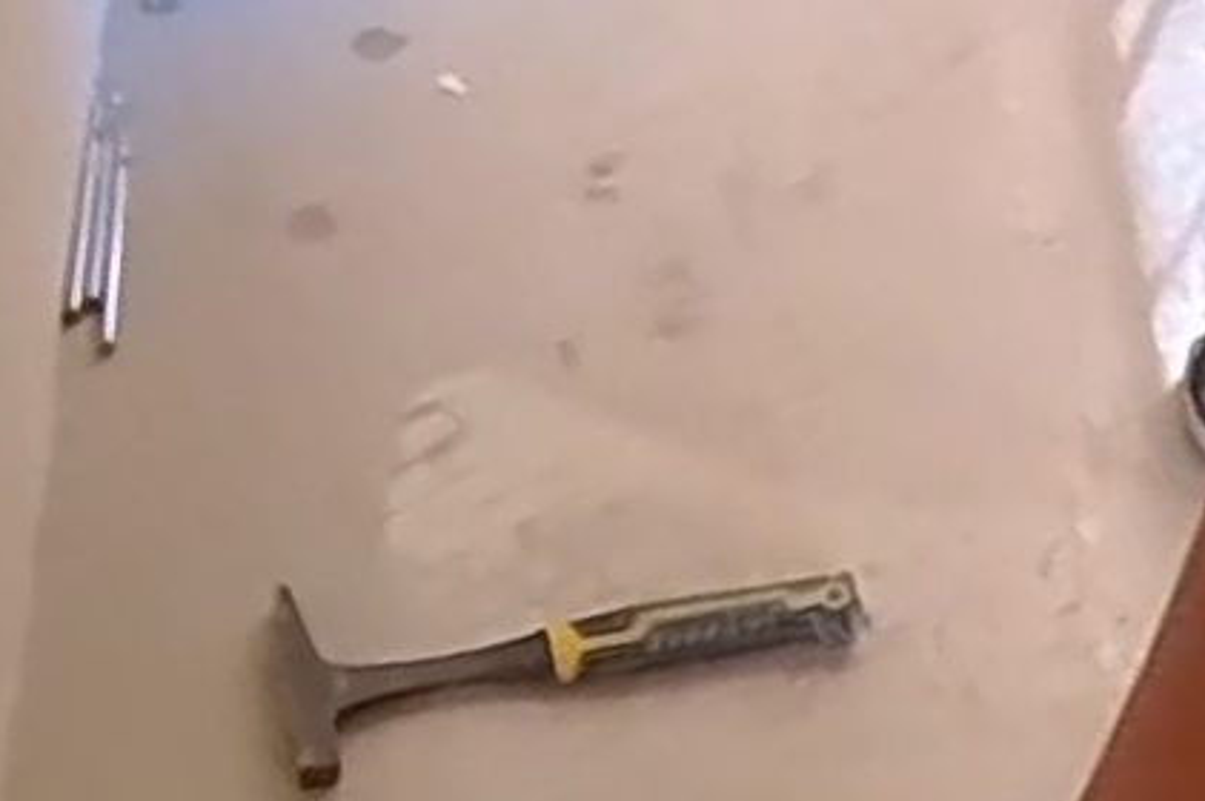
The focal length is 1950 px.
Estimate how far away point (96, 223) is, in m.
1.031
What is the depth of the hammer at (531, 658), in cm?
88.6
